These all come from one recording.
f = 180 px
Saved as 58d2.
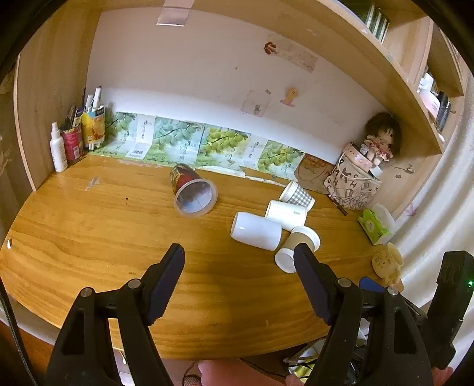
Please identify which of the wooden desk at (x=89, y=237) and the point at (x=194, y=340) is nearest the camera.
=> the point at (x=194, y=340)
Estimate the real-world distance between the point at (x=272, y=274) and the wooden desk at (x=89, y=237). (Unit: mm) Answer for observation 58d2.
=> 353 millimetres
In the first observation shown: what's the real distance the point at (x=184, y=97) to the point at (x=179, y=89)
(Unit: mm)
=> 31 millimetres
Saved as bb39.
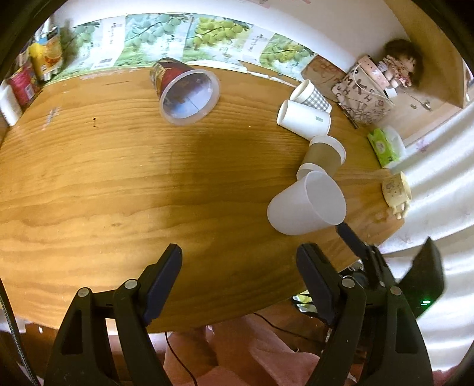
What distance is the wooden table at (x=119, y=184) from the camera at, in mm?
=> 186 millimetres
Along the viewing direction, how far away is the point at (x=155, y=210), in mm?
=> 195 millimetres
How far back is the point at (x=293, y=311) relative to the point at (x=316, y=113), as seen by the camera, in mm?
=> 679 millimetres
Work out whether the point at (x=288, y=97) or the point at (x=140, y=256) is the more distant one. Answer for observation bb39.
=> the point at (x=288, y=97)
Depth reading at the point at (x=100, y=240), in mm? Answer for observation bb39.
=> 159 millimetres
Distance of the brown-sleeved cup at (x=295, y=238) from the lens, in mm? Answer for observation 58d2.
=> 340 millimetres
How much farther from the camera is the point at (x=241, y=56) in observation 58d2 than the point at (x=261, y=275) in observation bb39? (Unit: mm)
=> 170 millimetres
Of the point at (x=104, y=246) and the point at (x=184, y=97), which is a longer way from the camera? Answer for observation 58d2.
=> the point at (x=184, y=97)
